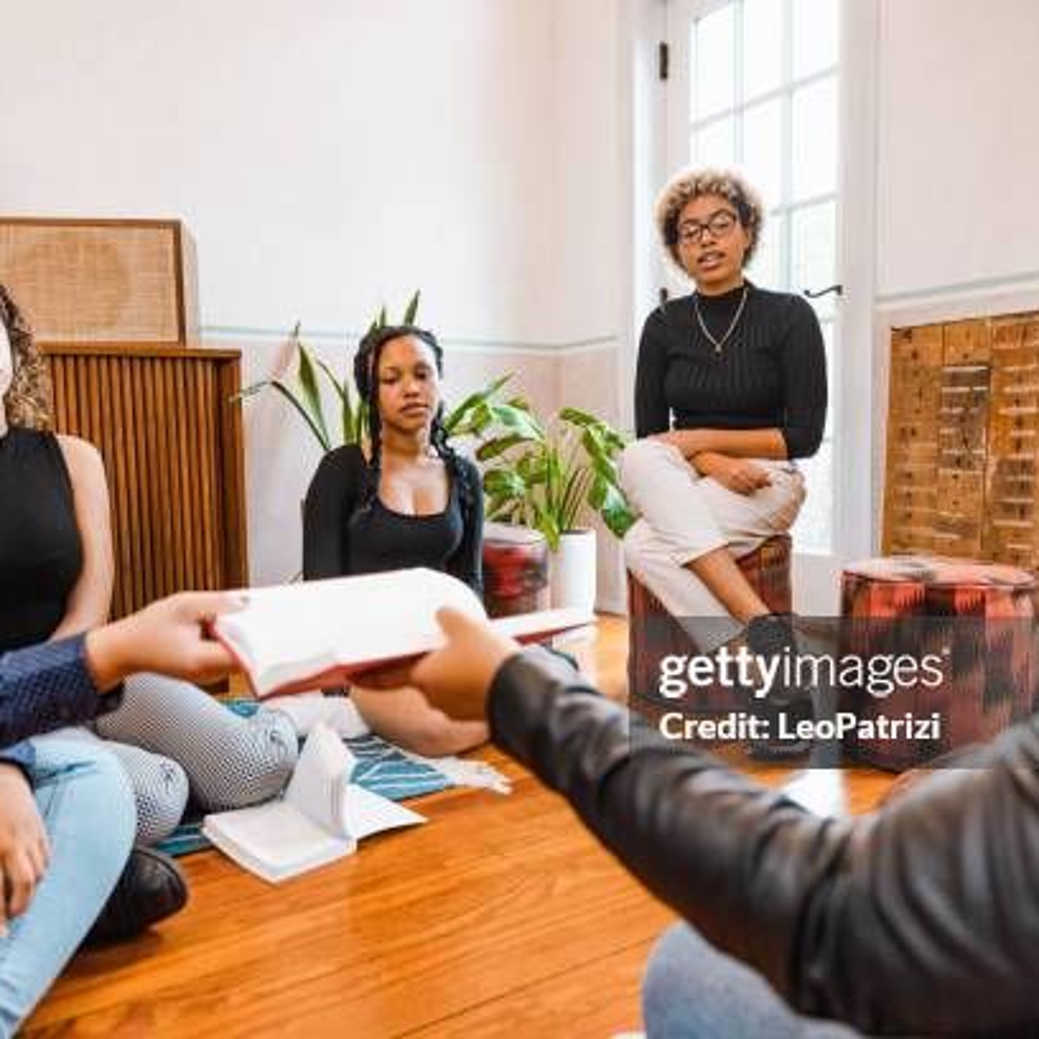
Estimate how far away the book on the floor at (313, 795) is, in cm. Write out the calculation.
Edges: (219, 851), (347, 745)
Actual size ~ 27.9 cm
Size in pixels = sqrt((347 - 219)**2 + (851 - 745)**2) = 166 px
Focal length ~ 970 px
Distance = focal length * actual size / size in pixels = 970 * 27.9 / 166 = 163.0 cm
